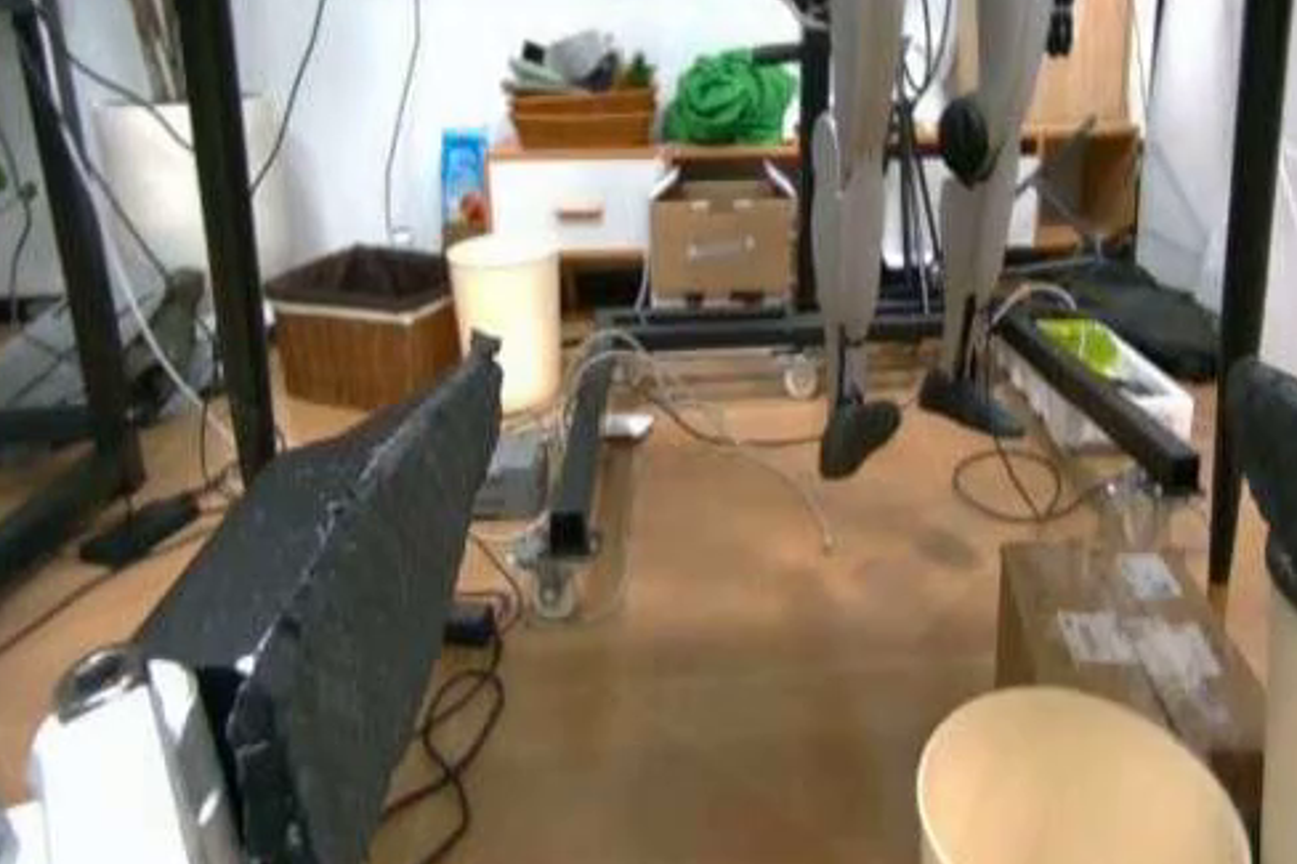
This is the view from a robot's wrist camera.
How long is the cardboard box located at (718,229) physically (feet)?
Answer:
1.1
